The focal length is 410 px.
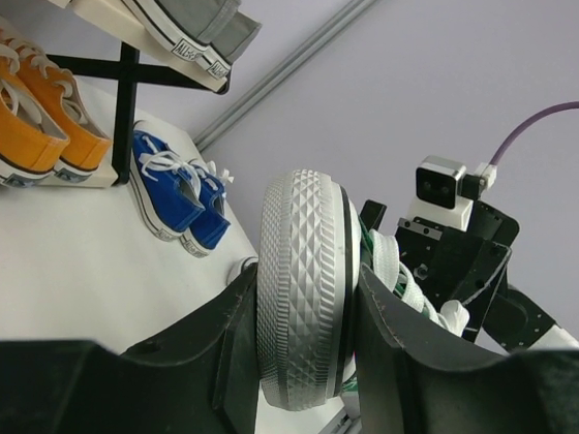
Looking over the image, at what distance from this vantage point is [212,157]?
1.017 meters

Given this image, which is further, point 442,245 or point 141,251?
point 141,251

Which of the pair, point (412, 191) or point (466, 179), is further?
point (412, 191)

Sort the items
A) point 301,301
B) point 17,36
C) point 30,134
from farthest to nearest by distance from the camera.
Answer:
point 17,36
point 30,134
point 301,301

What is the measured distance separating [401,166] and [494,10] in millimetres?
366

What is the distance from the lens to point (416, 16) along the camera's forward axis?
86.3 centimetres

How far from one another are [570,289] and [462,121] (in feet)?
1.215

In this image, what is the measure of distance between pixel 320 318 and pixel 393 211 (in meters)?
0.740

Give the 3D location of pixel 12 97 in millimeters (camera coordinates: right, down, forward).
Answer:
(-270, -117, 402)

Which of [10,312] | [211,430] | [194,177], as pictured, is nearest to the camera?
[211,430]

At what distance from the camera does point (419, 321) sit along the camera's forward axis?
88 mm

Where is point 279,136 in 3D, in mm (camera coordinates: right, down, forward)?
(-22, -188, 952)

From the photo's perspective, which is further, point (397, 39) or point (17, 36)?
point (397, 39)

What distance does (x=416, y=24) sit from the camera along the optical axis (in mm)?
860

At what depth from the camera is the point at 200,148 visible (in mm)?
1016

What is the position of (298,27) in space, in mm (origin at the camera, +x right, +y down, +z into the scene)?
(20, -421, 895)

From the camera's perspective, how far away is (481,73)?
79.4 centimetres

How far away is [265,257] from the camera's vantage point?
0.122 metres

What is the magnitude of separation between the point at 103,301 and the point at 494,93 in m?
0.771

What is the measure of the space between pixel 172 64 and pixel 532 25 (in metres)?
0.724

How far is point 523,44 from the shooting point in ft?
2.525

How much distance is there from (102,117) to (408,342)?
733mm

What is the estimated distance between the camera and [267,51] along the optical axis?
904 mm
